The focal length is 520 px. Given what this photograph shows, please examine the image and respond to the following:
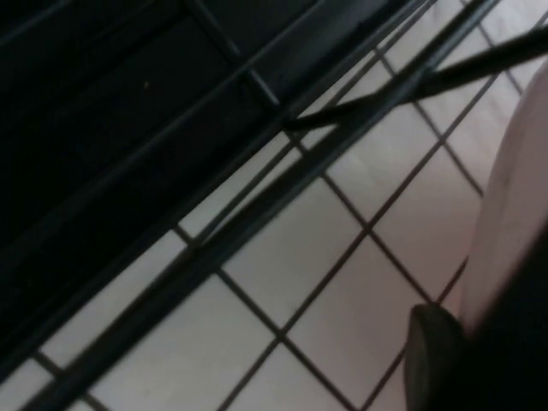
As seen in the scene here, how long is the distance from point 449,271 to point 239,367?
0.283 ft

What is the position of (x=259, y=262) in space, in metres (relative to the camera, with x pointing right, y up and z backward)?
(-0.005, -0.016, -0.160)

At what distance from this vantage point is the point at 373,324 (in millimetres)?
177

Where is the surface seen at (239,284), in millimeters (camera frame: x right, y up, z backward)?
(-11, -22, -157)

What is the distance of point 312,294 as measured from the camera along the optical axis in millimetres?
167

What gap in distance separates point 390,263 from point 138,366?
90 mm

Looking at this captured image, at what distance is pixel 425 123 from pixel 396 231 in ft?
0.140

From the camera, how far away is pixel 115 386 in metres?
0.141

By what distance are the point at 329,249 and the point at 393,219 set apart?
0.028m

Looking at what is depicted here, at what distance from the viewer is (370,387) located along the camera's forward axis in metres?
0.176

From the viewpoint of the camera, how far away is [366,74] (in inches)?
7.15

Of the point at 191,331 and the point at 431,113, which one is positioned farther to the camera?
the point at 431,113

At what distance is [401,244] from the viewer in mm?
183

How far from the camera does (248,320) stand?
0.517ft

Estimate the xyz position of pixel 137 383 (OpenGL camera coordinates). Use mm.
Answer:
(-38, -47, -143)

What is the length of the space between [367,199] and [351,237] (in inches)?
0.57

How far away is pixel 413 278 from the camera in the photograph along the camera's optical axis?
0.606 feet

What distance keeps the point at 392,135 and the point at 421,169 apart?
1.7 centimetres

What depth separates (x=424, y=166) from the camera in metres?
0.190
